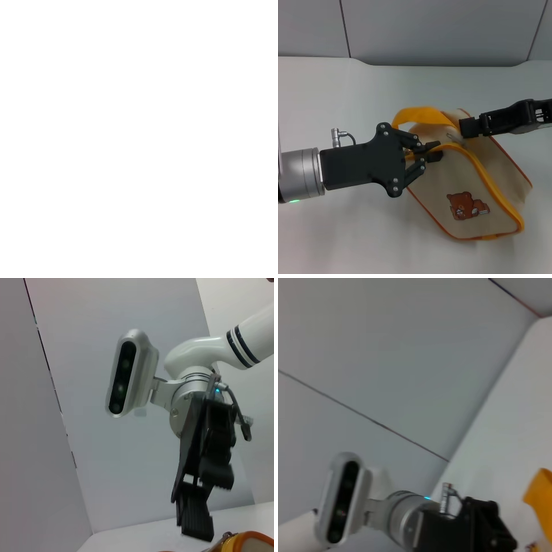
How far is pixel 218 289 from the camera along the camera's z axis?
1.35 meters

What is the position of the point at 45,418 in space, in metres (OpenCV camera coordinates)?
(-0.215, 0.007, 0.827)

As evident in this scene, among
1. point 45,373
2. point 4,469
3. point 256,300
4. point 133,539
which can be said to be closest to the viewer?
point 4,469

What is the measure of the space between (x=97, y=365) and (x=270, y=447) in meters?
0.62

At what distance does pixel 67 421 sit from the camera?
2.943 feet

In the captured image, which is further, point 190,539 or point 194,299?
point 194,299

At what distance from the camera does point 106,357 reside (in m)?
0.86

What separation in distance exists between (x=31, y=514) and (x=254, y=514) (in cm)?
45.6

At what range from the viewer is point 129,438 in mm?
860

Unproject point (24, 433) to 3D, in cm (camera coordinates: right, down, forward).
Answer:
(-23.3, 3.8, 72.7)

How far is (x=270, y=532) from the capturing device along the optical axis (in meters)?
0.63

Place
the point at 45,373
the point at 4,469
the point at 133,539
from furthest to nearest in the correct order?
the point at 45,373 → the point at 133,539 → the point at 4,469

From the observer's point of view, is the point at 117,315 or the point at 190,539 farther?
the point at 117,315

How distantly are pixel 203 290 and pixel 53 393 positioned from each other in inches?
31.56

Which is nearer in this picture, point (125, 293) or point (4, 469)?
point (4, 469)

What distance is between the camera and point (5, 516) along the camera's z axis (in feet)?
2.00

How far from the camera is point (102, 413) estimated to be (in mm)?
874

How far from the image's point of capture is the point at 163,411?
0.83 m

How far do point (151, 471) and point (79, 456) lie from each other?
19.1 cm

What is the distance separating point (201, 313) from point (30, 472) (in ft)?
1.67

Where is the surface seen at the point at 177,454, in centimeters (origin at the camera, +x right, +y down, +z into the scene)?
(9.7, 9.6, 83.2)

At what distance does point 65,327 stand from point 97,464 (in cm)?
35.5

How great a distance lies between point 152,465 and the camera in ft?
2.79
